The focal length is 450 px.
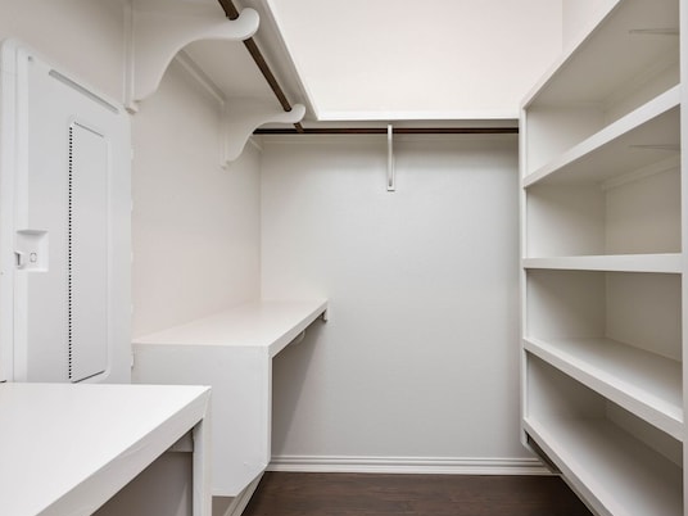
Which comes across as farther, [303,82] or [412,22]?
[412,22]

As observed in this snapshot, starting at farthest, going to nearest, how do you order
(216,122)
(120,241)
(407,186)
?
(407,186)
(216,122)
(120,241)

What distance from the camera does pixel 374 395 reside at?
7.22 ft

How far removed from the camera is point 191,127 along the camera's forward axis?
148cm

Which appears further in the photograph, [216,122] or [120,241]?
[216,122]

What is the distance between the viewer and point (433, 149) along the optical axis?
2.17m

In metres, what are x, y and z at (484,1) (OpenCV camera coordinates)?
(0.69, -1.25, 2.16)

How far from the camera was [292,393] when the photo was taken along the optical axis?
2229 mm

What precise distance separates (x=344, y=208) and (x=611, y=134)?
135cm

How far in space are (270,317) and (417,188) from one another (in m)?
1.04

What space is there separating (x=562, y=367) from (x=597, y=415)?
597 millimetres

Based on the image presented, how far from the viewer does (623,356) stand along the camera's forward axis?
1.38 meters

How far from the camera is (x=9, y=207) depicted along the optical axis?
0.78m

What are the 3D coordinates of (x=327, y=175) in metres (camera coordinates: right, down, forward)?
(-0.08, -0.41, 2.22)

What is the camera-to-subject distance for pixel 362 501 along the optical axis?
1.90 m

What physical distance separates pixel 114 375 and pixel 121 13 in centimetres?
85

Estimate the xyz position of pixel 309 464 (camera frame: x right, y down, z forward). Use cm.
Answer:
(-16, 100, 221)

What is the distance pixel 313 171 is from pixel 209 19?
1.17 meters

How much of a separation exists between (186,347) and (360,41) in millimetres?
1784

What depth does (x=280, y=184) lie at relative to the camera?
2.25 metres

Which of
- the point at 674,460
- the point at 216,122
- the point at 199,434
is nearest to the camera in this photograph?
the point at 199,434

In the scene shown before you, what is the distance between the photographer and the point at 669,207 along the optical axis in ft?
4.37

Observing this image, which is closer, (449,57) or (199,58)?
(199,58)
